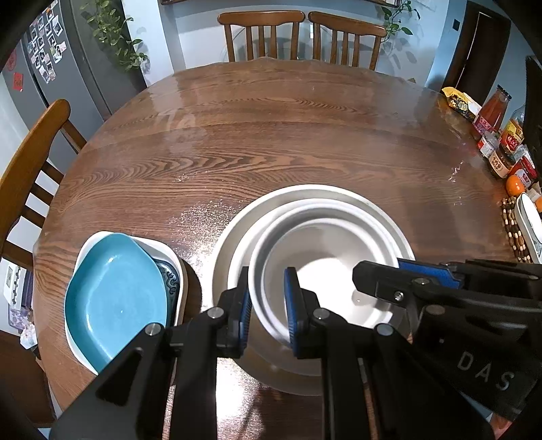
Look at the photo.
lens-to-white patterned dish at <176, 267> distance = 6 in
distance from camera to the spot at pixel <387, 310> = 4 in
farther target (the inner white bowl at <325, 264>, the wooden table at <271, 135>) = The wooden table
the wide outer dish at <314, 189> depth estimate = 6 in
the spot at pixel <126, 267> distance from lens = 6 in
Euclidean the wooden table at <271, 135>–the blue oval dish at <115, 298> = 10 in
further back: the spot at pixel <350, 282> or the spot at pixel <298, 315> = The spot at pixel <350, 282>
